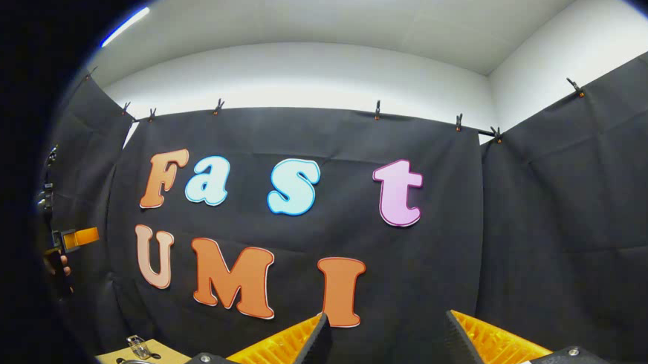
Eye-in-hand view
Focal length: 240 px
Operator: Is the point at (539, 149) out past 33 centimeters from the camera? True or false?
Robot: True.
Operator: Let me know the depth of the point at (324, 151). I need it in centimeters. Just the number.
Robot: 84.4
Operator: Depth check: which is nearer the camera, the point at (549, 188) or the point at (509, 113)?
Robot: point at (549, 188)
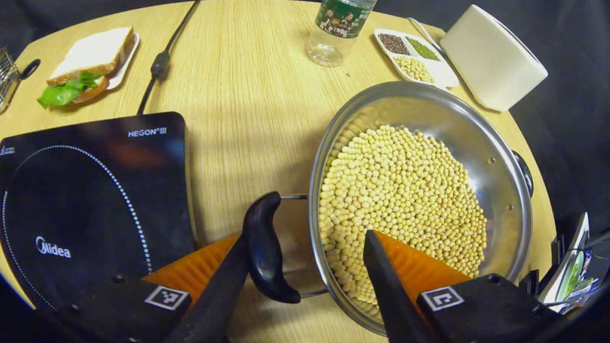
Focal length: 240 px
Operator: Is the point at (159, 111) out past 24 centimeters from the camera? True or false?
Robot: False.
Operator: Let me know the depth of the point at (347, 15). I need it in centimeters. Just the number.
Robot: 19.4
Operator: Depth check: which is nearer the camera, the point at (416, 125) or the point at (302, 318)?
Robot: point at (302, 318)
